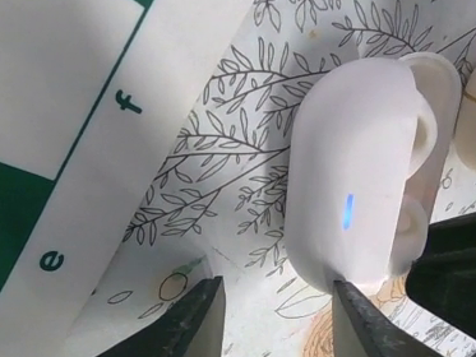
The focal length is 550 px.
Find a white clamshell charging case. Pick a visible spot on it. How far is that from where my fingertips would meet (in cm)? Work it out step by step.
Where the fingertips would meet: pixel (275, 290), depth ~ 14.9 cm
White clamshell charging case: pixel (373, 126), depth ~ 12.4 cm
Ahead = object depth - fingertip depth = 12.4 - 14.9 = -2.5 cm
Right of the fingertips ~ 2.2 cm
Down from the fingertips ~ -4.0 cm
Straight-line distance = sqrt(ahead**2 + right**2 + down**2) = sqrt((-2.5)**2 + 2.2**2 + (-4.0)**2) = 5.2 cm
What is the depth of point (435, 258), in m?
0.147
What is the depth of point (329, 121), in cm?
12.5
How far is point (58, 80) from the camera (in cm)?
9.8
